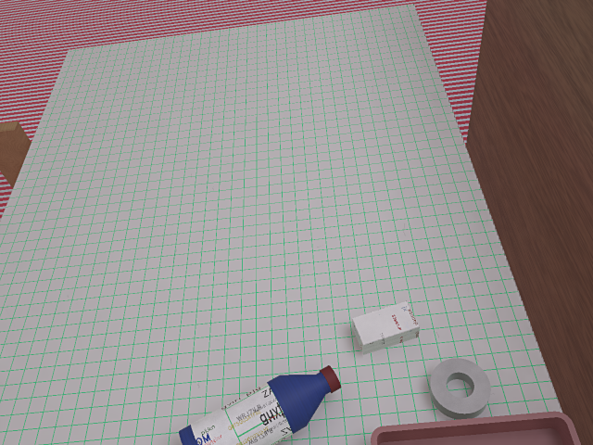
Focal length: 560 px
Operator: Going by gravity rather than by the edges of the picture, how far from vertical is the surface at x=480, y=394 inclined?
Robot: 90 degrees.
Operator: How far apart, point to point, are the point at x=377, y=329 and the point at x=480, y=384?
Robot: 13.7 cm.
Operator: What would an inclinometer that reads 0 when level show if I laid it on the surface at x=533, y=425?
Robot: 88 degrees.
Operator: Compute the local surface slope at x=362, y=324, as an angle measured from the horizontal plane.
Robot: 0 degrees.
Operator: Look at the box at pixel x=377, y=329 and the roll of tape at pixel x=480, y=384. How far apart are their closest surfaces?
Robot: 5.0 cm.
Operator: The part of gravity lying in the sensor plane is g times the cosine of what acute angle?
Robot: 49 degrees.
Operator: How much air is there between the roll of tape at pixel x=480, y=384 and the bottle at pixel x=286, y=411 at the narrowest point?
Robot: 10.6 cm.
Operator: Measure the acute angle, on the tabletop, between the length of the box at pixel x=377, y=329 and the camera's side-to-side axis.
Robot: 16 degrees.
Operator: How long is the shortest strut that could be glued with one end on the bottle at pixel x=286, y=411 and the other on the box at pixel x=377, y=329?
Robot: 5.3 cm.
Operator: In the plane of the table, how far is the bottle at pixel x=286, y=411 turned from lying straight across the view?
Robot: 28 degrees.
